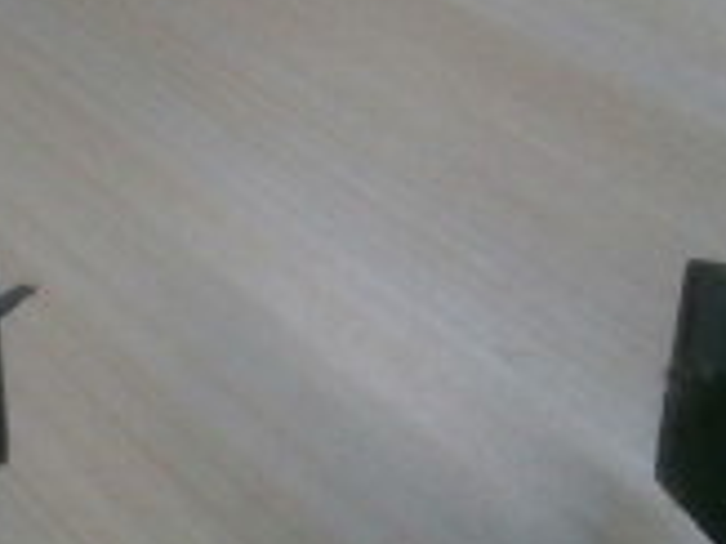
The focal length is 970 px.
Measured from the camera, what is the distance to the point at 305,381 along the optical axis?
14.4cm

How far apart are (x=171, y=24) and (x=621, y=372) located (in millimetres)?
101

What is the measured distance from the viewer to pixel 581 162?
15.8cm

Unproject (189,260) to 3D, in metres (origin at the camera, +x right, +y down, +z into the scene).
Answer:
(-0.028, -0.002, 0.154)

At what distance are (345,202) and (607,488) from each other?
5.8 centimetres

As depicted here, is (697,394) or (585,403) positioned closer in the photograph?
(697,394)

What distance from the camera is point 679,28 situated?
0.17 metres

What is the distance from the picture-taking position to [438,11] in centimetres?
17.4

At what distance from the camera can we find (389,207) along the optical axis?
156 mm

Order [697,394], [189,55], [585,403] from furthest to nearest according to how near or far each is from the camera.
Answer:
[189,55]
[585,403]
[697,394]

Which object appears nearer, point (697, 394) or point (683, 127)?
point (697, 394)

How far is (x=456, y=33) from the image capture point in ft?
0.56

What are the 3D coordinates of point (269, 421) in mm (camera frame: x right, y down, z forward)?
(-14, 22, 142)

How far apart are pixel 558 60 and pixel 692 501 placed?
9.0 centimetres

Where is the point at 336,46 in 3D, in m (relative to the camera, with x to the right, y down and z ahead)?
(-0.005, -0.040, 0.172)

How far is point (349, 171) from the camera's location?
160 mm

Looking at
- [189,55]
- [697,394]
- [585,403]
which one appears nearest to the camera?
[697,394]

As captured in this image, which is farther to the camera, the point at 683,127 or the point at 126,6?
the point at 126,6

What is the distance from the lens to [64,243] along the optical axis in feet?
0.52

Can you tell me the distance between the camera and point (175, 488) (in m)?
0.14

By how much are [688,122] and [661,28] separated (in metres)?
0.02

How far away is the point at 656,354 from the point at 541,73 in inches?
2.04

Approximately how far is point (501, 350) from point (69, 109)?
8.8cm
